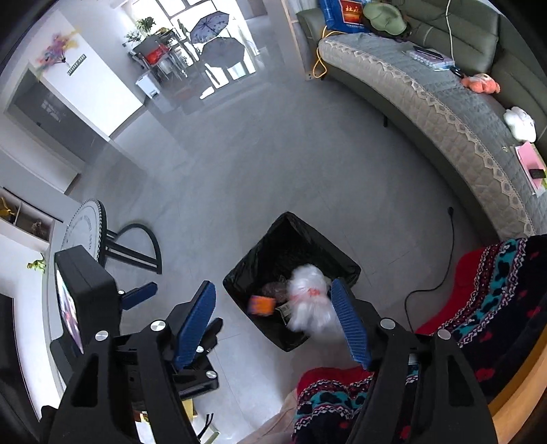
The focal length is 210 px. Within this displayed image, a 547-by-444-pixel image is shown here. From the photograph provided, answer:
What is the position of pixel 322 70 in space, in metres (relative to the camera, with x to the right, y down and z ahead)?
(0.314, -1.047, 1.042)

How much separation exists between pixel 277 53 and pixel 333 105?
1.252 metres

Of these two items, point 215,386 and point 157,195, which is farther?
point 157,195

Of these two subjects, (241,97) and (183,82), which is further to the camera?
(183,82)

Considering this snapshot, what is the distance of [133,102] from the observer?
185.9 cm

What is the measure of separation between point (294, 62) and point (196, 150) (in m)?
0.977

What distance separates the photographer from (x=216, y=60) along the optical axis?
2.037 m

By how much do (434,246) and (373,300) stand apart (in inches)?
13.93

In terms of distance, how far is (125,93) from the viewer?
167.5 cm

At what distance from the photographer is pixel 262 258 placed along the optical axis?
72.5 centimetres

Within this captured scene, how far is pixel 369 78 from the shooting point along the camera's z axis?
26.63 inches

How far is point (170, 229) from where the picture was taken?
3.589 ft

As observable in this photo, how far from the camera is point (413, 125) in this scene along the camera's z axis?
0.625m

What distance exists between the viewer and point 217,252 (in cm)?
96.0

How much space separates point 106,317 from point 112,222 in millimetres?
1764

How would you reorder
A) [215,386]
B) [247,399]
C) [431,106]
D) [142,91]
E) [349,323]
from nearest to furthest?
[349,323]
[215,386]
[431,106]
[247,399]
[142,91]

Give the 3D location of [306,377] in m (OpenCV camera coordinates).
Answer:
(0.102, 0.463, 0.542)

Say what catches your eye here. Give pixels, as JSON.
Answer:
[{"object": "long grey sofa", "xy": [444, 113]}, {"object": "black cable", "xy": [453, 239]}]
